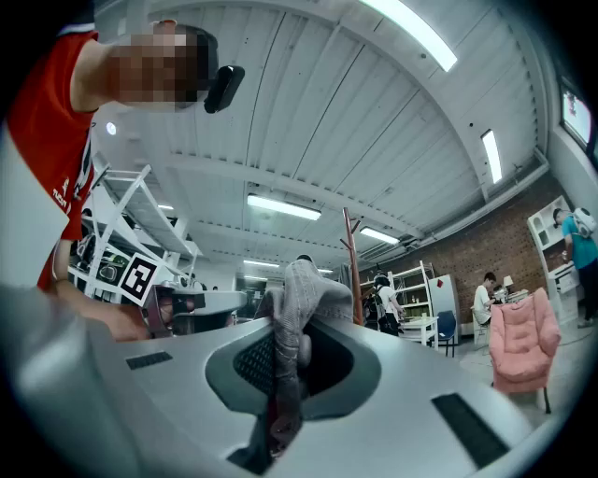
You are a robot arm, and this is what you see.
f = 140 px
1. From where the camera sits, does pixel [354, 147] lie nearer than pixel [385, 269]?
Yep
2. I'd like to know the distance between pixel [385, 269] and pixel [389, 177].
I get 3.60 metres.
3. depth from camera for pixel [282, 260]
It's about 5.13 metres away.
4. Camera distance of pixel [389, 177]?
That's 1.91 metres.
